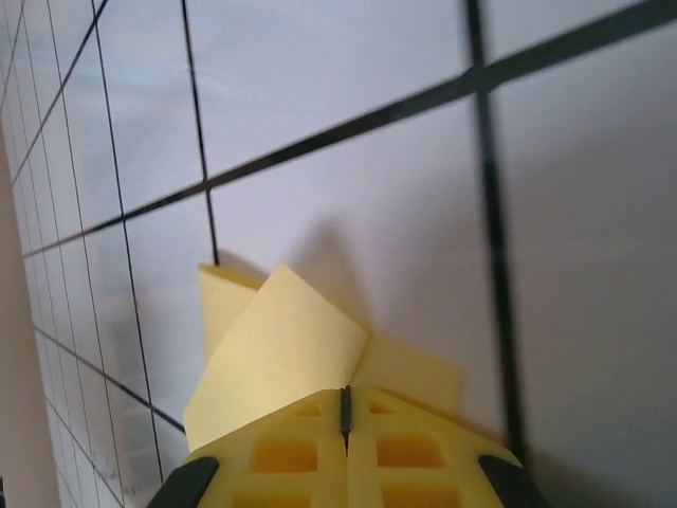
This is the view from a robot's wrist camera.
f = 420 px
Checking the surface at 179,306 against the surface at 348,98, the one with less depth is the surface at 348,98.
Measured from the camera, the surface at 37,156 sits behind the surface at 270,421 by thirty-two centimetres.
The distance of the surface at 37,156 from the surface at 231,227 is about thirty-seven centimetres.
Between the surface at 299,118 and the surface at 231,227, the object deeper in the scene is the surface at 231,227.
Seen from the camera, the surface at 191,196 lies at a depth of fifteen centimetres.
